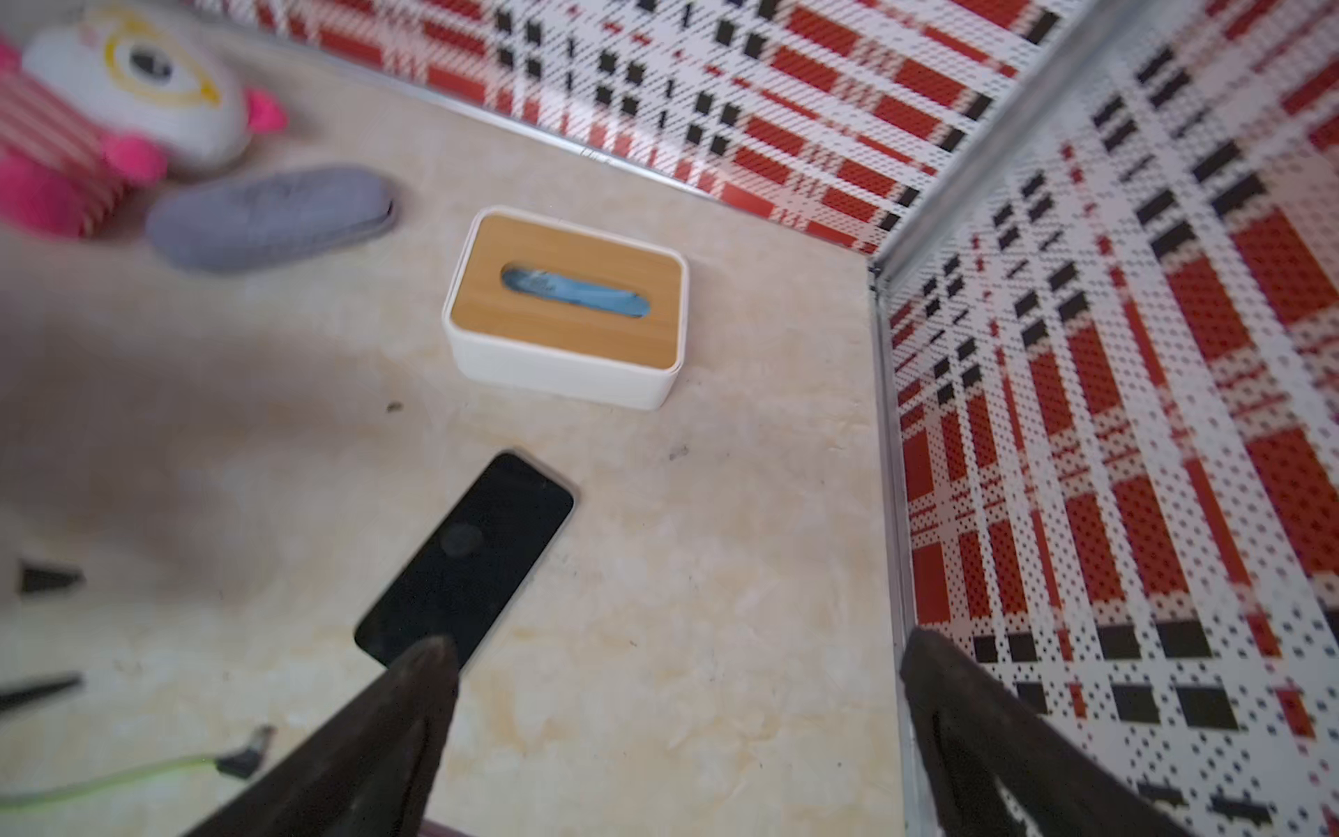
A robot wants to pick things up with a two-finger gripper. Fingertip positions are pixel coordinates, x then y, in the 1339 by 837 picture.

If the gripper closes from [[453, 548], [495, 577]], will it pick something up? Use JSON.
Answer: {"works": false, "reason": "too_narrow"}

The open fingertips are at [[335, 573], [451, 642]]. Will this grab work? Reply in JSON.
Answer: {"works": false, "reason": "slips"}

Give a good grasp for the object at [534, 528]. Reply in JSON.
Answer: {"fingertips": [[422, 525], [527, 601]]}

